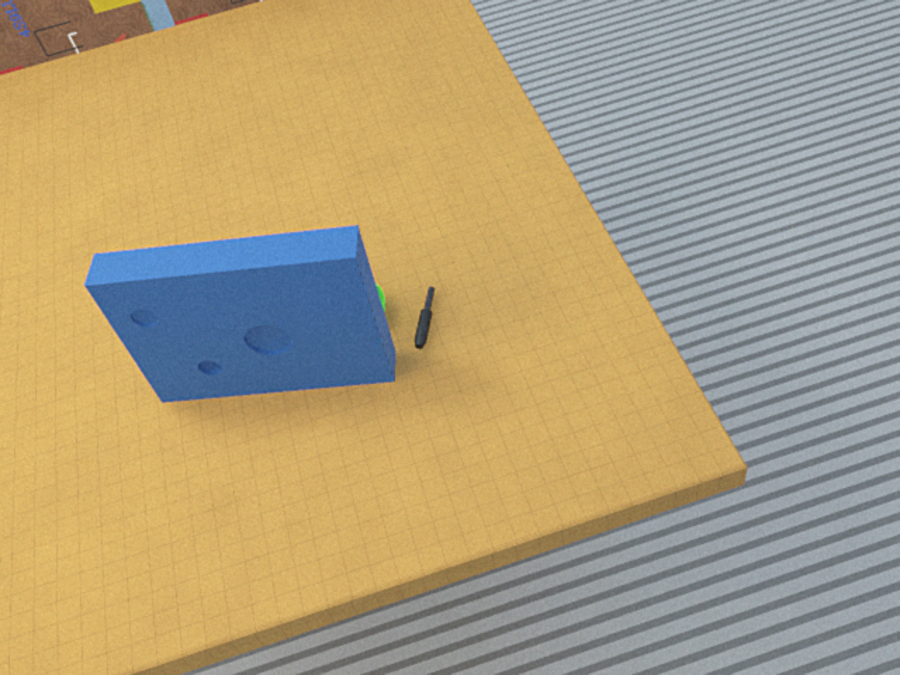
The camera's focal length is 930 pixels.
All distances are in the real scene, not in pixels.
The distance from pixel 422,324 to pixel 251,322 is 16 cm.
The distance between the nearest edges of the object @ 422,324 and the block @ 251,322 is 2 cm.
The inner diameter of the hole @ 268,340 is 4 cm.
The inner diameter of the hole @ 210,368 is 2 cm.
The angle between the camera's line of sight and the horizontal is 50°.
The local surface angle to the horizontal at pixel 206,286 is 90°.
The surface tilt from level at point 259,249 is 0°.
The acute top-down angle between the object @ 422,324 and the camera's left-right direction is 81°.
